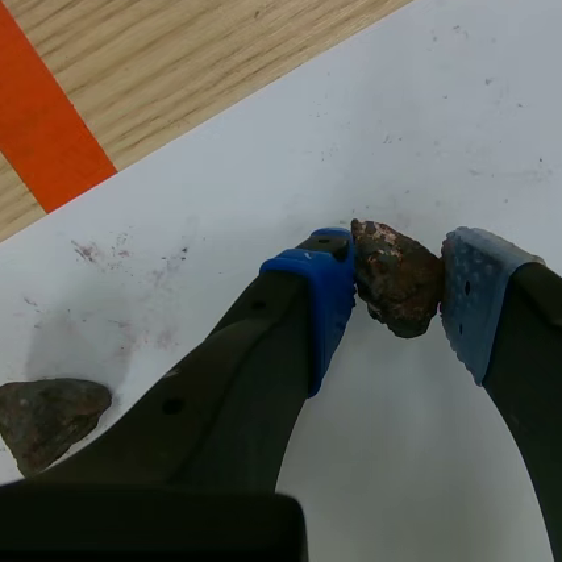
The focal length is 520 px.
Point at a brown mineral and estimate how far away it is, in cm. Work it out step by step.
Position in the image: (398, 273)
Edge pixels: (397, 232), (397, 336)
Apparent size = 336 - 232 = 104 px
Physical size ≈ 2.8 cm
Distance = focal length * physical size / apparent size = 520 * 2.8 / 104 = 14.0 cm
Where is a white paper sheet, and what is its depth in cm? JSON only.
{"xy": [479, 108], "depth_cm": 12.4}
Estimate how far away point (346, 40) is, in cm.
11.8
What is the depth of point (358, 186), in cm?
12.7
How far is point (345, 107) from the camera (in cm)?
12.2
